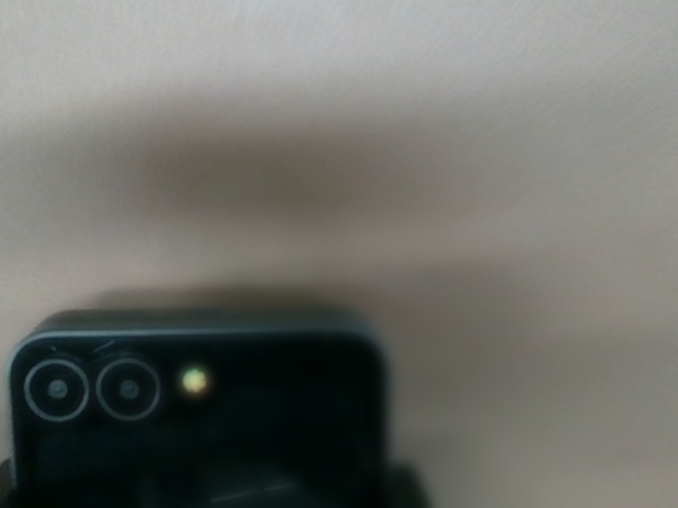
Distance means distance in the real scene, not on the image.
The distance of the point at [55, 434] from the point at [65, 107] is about 7.1 cm.
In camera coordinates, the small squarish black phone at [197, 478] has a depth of 13.5 cm.
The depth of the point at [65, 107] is 15.0 cm.
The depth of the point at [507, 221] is 16.5 cm.
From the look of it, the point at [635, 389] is 18.0 cm from the camera.
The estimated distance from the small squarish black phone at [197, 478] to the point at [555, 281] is 9.3 cm.
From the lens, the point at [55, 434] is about 13.0 cm away.
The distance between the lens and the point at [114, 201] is 15.7 cm.
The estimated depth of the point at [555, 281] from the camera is 17.0 cm.
